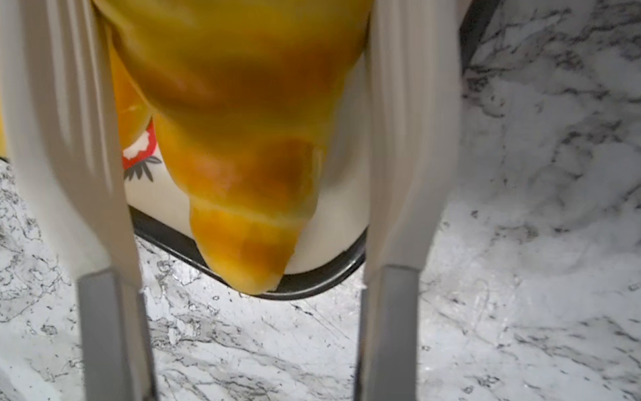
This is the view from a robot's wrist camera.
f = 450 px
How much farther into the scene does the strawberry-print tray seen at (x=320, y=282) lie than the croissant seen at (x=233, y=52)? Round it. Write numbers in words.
Two inches
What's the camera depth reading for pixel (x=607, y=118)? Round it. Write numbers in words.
Five inches
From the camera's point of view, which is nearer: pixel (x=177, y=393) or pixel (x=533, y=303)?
Pixel (x=533, y=303)
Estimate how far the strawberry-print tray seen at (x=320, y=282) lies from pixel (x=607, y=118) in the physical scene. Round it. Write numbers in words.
Four inches
